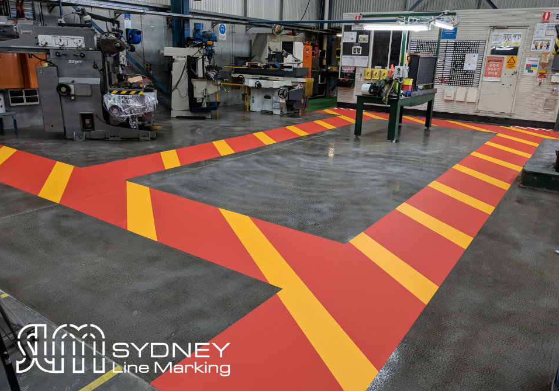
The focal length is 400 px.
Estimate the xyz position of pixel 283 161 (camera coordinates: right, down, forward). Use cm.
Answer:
(6, -51, 597)

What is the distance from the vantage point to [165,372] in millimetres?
1969

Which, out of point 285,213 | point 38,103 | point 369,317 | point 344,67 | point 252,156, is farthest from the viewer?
point 344,67

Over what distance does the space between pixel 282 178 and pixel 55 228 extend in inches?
103

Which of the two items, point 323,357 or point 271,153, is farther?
point 271,153

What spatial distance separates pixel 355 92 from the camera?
11.6m

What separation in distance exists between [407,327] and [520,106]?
9.26 m

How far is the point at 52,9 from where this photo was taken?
7633 mm

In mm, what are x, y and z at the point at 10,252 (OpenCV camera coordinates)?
(-2054, 437, 3080)

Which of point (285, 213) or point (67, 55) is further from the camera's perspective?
point (67, 55)

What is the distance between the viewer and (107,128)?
6.79 m

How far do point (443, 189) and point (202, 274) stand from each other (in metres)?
3.35

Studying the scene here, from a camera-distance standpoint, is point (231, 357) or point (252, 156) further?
point (252, 156)

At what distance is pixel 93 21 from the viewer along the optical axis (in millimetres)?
8355

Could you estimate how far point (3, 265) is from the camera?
289cm

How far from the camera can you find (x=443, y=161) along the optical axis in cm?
627

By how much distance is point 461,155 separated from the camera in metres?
6.70

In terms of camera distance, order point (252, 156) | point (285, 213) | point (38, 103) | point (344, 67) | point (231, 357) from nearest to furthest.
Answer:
point (231, 357)
point (285, 213)
point (252, 156)
point (38, 103)
point (344, 67)

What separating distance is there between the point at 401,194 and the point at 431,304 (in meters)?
2.25

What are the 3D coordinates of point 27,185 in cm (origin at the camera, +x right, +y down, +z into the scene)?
(-283, -11, 454)

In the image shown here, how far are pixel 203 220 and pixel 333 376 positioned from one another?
7.03 feet

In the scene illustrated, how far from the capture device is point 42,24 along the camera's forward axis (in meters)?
7.54

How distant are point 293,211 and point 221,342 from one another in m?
2.02
